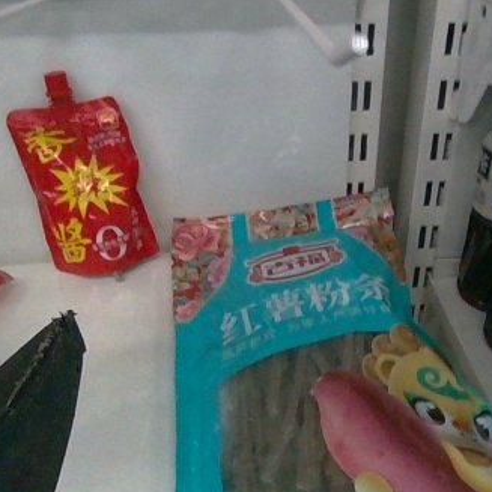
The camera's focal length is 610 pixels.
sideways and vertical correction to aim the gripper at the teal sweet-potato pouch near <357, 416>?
That's 4.0 cm right and 20.0 cm down.

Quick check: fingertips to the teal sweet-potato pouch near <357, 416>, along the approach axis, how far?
The teal sweet-potato pouch near <357, 416> is 15.2 cm ahead.

